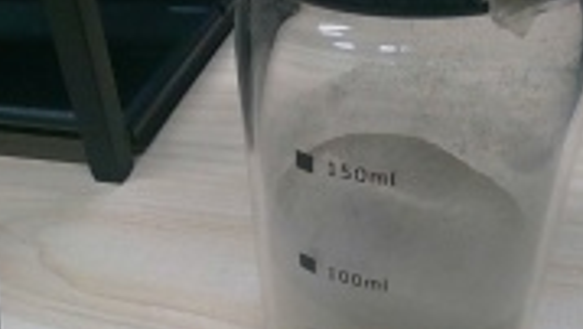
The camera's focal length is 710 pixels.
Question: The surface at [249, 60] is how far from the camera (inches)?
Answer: 5.9 inches

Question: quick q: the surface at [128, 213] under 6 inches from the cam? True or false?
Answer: false

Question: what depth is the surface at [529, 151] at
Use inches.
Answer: 5.7 inches

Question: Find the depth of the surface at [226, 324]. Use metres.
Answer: 0.214 metres

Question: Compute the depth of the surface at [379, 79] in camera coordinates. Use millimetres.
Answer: 134 millimetres

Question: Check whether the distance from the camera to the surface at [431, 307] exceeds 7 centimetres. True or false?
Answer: true

